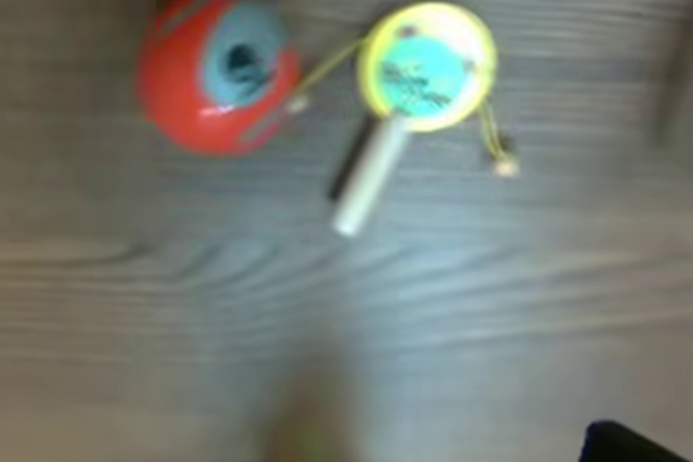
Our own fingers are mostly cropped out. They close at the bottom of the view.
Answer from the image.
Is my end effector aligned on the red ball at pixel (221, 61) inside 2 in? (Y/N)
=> Y
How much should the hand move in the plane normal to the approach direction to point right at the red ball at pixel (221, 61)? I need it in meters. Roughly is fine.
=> left: 0.02 m; up: 0.03 m
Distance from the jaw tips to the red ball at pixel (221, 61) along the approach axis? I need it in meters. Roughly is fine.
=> 0.13 m
